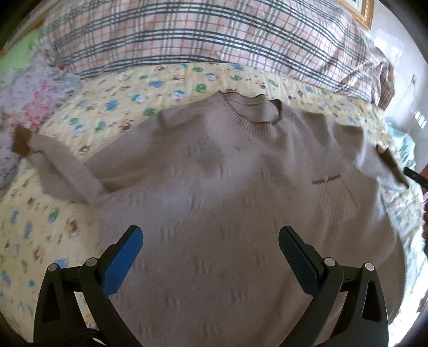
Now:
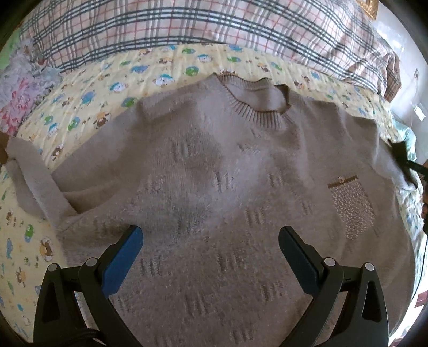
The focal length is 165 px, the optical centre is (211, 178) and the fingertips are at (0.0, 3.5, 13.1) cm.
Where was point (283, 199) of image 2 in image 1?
[271, 189]
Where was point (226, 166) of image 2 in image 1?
[227, 162]
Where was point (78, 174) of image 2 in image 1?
[108, 166]
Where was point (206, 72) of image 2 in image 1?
[213, 89]
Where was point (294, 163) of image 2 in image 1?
[281, 163]
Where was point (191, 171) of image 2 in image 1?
[201, 164]
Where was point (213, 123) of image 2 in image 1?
[218, 131]
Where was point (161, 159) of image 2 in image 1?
[178, 156]
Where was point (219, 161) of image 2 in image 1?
[221, 158]
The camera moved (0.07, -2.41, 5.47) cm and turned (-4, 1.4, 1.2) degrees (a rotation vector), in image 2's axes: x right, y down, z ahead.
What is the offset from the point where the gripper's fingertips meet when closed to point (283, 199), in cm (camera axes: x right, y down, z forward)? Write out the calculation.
In image 1: (271, 189)
Lens distortion: small
Without the rotation = (271, 189) rotated by (4, -1.4, -1.2) degrees = (266, 176)
Parallax in y = 176 - 199 = -23 px
Pixels from centre = 176 - 178 = -2 px
Depth = (focal length · move down - pixels from centre · move ahead) / parallax = (165 · (-2.41) - (-2) · 5.47) / (-23) = (-397.65 - (-10.94)) / (-23) = -386.71 / (-23) = 16.8 cm
Right of the camera ≈ 7.9 cm
Down from the camera ≈ 2.4 cm
From the fingertips = (right, down, depth) - fingertips = (7.9, 2.4, 16.8) - (0.0, 3.5, 13.1) = (7.9, -1.1, 3.7) cm
Between the fingers? no
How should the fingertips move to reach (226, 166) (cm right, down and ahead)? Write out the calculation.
In image 1: (227, 162)
Lens distortion: small
Without the rotation = (227, 162) rotated by (4, -1.4, -1.2) degrees = (223, 150)
Parallax in y = 150 - 166 = -16 px
Pixels from centre = 150 - 178 = -28 px
Depth = (focal length · move down - pixels from centre · move ahead) / parallax = (165 · (-2.41) - (-28) · 5.47) / (-16) = (-397.65 - (-153.16)) / (-16) = -244.49 / (-16) = 15.3 cm
Right of the camera = (x - centre x) · depth / focal length = (226 - 211) · 15.3 / 165 = 1.4 cm
Down from the camera = (y - centre y) · depth / focal length = (166 - 178) · 15.3 / 165 = -1.1 cm
From the fingertips = (right, down, depth) - fingertips = (1.4, -1.1, 15.3) - (0.0, 3.5, 13.1) = (1.4, -4.6, 2.2) cm
Between the fingers? no
